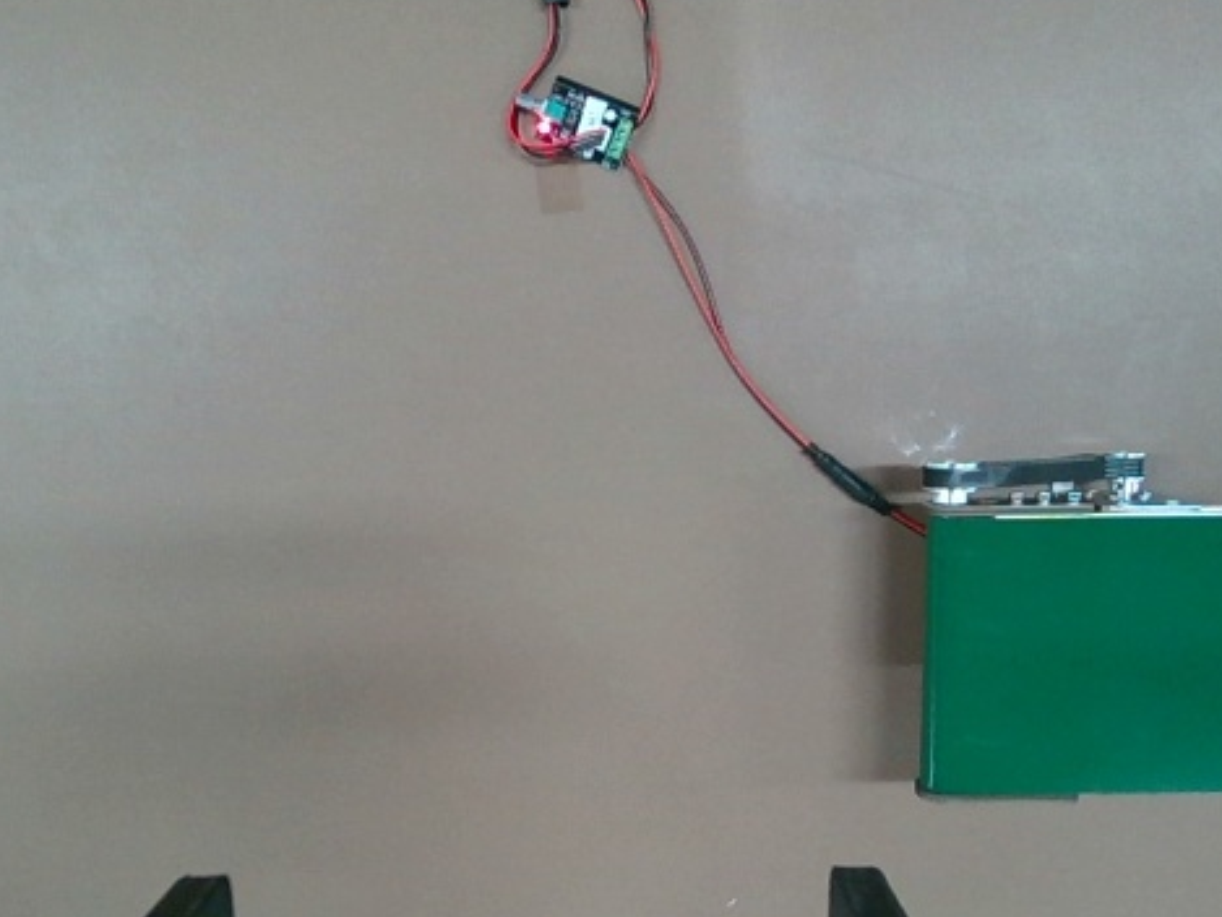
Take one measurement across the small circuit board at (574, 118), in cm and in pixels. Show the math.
Actual span ≈ 5.0 cm
Endpoints: (543, 105), (629, 141)
Apparent span = sqrt((629 - 543)^2 + (141 - 105)^2) = 93 px
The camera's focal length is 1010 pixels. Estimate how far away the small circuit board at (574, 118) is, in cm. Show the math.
Depth = focal length * actual span / apparent span = 1010 * 5.0 / 93 = 54.3 cm
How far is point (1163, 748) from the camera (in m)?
0.520
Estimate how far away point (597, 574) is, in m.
0.591
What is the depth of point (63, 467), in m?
0.594
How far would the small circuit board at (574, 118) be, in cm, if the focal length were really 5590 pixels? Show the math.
Depth = focal length * actual span / apparent span = 5590 * 5.0 / 93 = 300.5 cm
